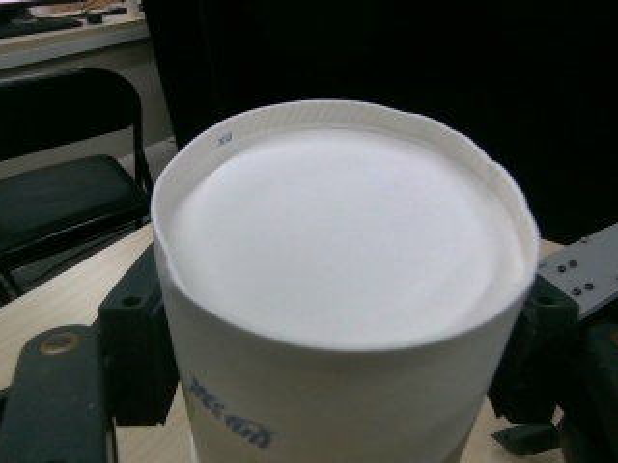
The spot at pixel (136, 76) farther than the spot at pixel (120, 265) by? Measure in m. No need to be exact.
1.17 meters

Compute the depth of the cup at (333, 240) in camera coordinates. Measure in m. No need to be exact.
0.07 meters

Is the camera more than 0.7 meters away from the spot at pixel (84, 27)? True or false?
True

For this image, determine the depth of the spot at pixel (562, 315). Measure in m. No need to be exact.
0.07 meters

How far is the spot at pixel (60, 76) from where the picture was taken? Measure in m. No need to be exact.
0.83 meters

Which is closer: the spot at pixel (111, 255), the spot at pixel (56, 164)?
The spot at pixel (111, 255)

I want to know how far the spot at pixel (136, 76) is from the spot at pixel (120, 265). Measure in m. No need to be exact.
1.43 meters

